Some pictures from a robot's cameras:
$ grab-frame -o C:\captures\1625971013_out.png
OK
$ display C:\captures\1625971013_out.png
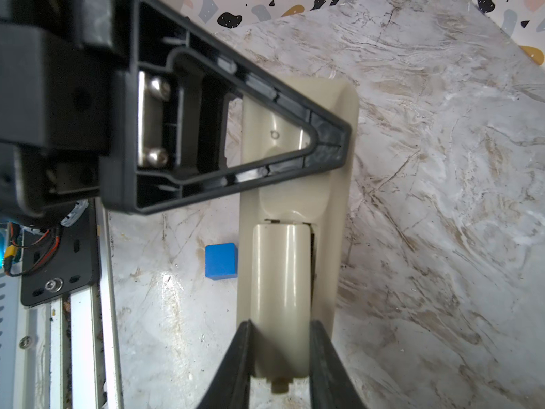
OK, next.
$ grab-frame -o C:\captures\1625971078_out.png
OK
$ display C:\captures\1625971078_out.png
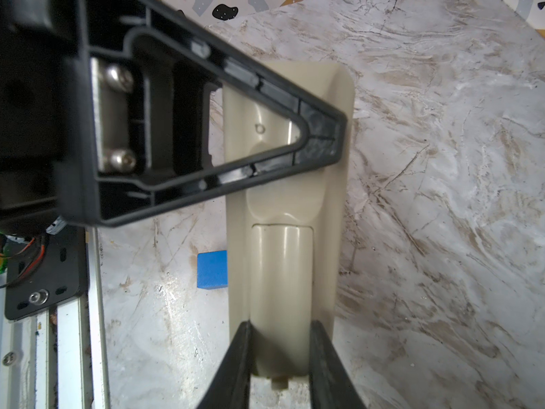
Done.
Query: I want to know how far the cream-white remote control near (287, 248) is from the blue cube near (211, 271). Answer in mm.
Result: Straight line: 151 mm.
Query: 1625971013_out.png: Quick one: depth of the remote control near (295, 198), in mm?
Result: Somewhere near 96 mm.
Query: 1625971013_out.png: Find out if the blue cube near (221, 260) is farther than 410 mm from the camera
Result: no
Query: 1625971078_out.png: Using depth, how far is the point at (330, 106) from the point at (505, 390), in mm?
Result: My estimate is 297 mm.
